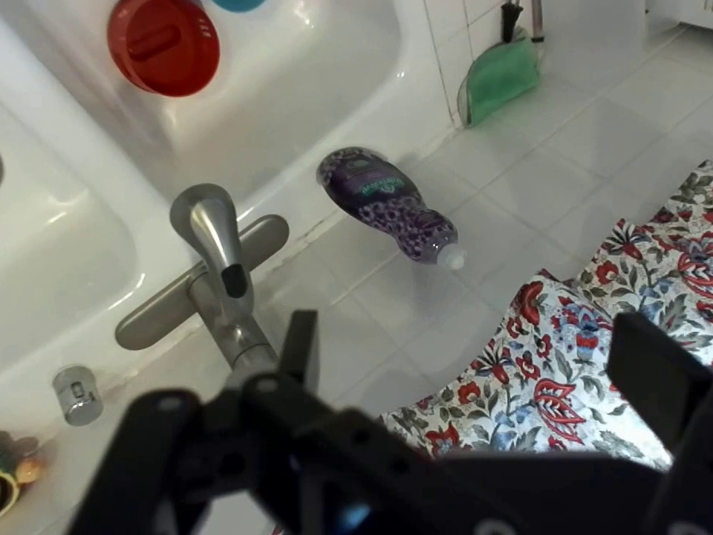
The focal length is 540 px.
camera range to point (356, 323) (centimetres) = 67.6
round red container (x, y) = (166, 75)
